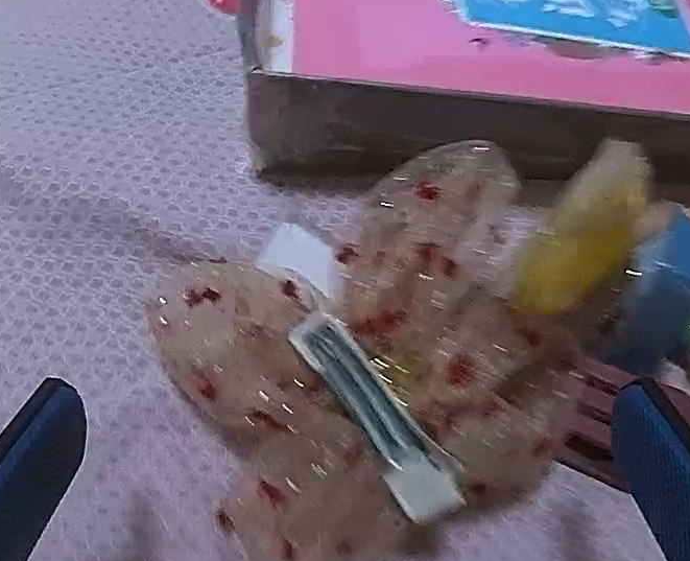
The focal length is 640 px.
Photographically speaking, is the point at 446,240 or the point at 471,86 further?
the point at 471,86

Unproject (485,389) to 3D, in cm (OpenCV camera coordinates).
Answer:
(3.0, 2.3, 13.3)

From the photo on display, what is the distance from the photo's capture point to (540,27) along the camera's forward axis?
244 mm

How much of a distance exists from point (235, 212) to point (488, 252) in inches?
3.26

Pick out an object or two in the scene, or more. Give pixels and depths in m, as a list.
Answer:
- shallow dark tray [553,142]: 0.187 m
- blue block [663,294]: 0.155 m
- sheer red-dotted bow clip [365,361]: 0.129 m

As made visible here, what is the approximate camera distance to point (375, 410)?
0.127 meters

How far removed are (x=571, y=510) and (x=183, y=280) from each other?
0.116 meters

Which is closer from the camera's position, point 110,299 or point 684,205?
point 110,299

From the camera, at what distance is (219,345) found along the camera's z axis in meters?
0.142

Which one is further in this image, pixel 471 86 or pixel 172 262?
pixel 471 86

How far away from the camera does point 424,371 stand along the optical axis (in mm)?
132

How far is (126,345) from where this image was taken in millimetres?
165

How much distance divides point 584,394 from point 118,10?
0.215m

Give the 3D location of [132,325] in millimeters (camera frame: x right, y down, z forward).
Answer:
(-57, 13, 167)

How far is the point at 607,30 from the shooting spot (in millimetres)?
250

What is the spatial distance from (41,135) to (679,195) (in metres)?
0.223

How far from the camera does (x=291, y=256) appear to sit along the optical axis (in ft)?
0.519

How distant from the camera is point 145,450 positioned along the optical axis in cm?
15.3
